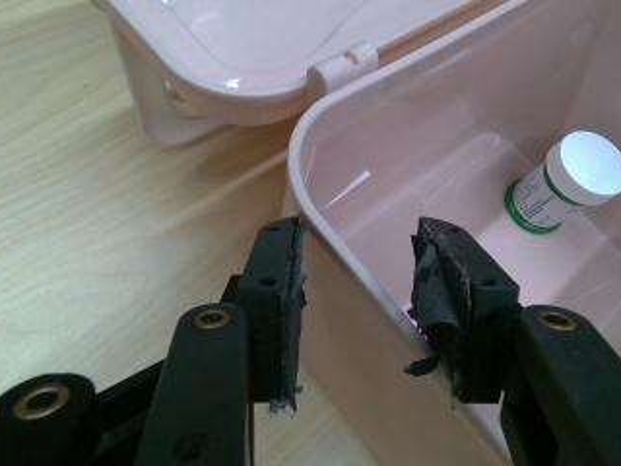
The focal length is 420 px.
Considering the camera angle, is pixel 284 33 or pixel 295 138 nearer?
pixel 295 138

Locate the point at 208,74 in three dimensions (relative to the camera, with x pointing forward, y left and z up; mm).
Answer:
(117, 28, 44)

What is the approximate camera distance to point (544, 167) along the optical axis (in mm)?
232

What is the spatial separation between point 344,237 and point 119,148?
0.14 meters

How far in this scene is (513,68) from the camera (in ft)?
0.72

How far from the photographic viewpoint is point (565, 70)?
23.3cm

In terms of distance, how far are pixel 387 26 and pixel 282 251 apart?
0.11 metres

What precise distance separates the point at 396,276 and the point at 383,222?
0.110 ft

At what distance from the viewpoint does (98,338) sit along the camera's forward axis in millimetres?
196

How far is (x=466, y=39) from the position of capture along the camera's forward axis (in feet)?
0.46

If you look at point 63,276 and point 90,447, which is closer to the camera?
point 90,447

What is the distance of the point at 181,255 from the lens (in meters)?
0.22

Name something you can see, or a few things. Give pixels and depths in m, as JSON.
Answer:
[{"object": "bottle", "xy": [567, 179], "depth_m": 0.216}]

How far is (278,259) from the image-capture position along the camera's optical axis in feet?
0.28

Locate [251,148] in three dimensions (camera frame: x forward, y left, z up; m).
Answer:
(0.252, 0.035, 0.050)

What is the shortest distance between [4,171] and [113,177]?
0.171 ft

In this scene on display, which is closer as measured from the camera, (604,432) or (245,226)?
(604,432)

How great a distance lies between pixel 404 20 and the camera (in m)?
0.15
